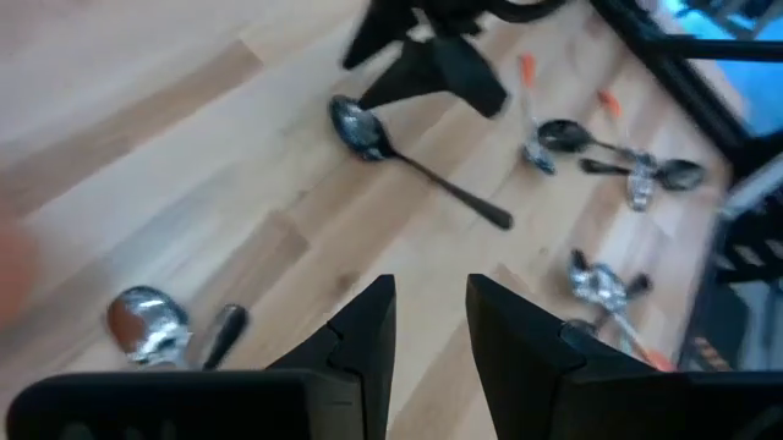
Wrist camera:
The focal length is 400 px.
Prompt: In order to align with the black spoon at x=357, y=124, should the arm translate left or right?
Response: Left

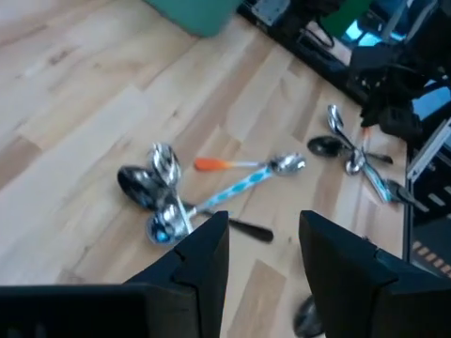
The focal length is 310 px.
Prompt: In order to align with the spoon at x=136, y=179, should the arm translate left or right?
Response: Left

